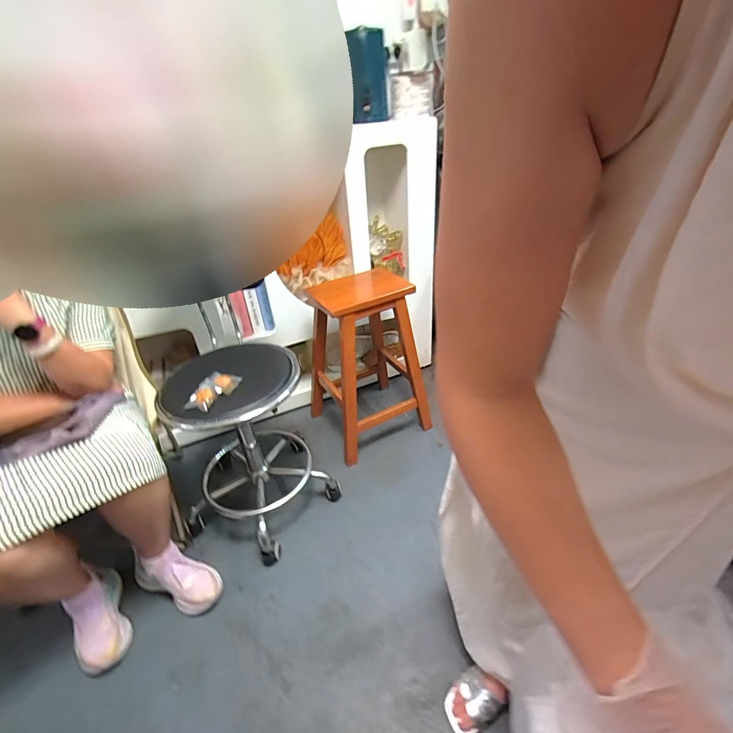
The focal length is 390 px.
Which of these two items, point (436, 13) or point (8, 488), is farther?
point (436, 13)

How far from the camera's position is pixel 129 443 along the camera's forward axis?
34.41 inches

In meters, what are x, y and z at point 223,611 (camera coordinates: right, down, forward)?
(-0.380, 0.652, 1.041)

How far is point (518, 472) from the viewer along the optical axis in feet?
0.808

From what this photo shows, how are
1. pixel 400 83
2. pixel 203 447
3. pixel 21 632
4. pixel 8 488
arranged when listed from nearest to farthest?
pixel 8 488 → pixel 21 632 → pixel 400 83 → pixel 203 447

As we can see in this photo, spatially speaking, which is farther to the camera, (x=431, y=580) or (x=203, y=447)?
(x=203, y=447)

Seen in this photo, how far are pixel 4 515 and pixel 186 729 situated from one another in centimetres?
60.4

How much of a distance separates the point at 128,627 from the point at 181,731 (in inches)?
11.13

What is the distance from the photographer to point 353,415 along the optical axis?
4.449 feet

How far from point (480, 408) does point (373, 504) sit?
115.1cm

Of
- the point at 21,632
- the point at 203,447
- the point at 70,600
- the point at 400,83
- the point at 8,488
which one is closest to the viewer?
the point at 8,488

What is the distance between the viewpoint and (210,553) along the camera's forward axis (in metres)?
1.177

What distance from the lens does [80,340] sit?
1.067 m

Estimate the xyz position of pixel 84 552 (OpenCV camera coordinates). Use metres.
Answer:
(-0.822, 0.544, 1.141)

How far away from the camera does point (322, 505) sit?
1.314 meters

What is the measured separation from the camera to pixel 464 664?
2.966 feet

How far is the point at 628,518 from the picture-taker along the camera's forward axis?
45.0 centimetres

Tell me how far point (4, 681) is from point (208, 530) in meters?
0.562

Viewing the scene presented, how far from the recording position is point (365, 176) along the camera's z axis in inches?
56.45

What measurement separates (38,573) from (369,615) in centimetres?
73.4

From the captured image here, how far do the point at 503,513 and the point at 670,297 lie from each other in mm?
150

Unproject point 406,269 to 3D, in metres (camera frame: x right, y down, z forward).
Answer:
(0.173, -0.422, 1.704)

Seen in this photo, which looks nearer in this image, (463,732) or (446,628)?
(463,732)
